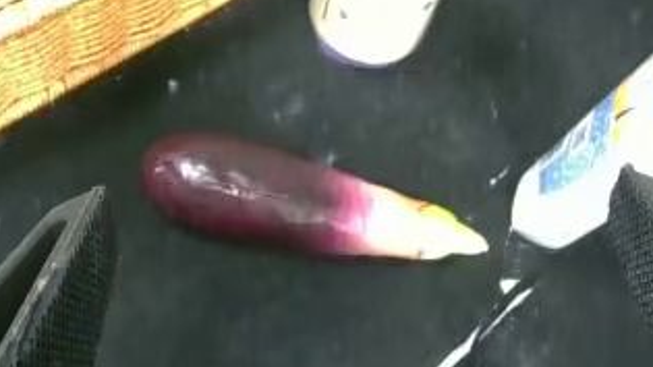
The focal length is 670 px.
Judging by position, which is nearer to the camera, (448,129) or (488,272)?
(488,272)

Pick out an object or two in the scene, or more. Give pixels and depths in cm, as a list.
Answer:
- eggplant (303, 200): 30.2 cm

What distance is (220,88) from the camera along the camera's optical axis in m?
0.359

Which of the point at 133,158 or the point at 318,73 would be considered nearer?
the point at 133,158

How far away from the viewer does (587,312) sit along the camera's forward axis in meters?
0.346

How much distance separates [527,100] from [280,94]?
14.4cm

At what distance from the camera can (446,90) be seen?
386mm

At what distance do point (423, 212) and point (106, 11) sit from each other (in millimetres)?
176

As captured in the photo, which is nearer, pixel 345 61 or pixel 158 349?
pixel 158 349

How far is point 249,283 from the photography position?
12.49 inches

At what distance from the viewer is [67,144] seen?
1.082 feet

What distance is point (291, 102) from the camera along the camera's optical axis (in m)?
0.363

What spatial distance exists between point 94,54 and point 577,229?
0.824 ft

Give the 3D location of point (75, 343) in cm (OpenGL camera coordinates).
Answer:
(-3.7, -2.4, -9.8)

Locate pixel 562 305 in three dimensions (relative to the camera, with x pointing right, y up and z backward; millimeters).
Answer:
(121, -63, -344)

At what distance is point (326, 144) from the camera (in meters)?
0.357

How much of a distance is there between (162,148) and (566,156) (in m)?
0.186

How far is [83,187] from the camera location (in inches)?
12.67
